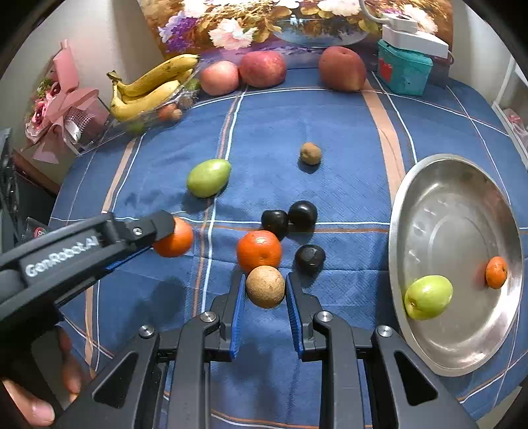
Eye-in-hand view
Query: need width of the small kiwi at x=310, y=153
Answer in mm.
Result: 25 mm
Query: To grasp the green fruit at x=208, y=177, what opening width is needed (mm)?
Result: 54 mm
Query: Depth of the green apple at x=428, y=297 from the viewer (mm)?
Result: 114 mm
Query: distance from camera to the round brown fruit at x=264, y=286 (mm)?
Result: 113 mm
